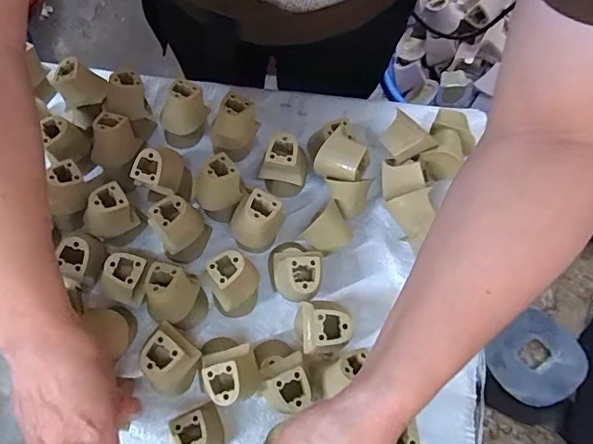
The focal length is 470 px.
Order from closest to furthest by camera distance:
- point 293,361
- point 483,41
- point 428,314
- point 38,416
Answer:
point 428,314 → point 38,416 → point 293,361 → point 483,41

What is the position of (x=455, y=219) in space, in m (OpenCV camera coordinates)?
(0.093, -0.002, 0.285)

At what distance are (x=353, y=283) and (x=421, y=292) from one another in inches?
7.63

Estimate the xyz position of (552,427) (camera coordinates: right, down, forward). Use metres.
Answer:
(0.221, 0.179, 0.436)

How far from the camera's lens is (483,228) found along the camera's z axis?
0.868 ft

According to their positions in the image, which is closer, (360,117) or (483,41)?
(360,117)

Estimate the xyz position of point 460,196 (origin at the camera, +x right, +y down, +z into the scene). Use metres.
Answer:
(0.099, -0.016, 0.293)

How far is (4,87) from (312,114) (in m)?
0.326

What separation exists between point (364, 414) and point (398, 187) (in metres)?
0.255

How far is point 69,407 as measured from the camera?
299 millimetres

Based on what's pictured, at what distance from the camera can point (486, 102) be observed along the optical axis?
67.9 cm

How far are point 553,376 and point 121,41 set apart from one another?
1378 millimetres

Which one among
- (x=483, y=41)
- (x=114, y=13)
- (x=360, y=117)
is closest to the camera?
(x=360, y=117)

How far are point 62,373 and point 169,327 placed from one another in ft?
0.355

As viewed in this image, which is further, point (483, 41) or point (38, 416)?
point (483, 41)

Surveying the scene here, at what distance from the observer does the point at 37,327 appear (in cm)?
28.5

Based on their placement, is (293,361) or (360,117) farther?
(360,117)

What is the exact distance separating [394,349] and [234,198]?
0.762ft

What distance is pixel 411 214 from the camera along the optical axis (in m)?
0.452

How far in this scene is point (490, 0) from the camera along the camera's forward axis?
2.329 ft

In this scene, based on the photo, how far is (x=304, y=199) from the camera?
1.606 feet

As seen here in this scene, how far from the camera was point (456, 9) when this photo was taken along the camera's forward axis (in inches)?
27.76

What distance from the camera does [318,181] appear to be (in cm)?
49.2
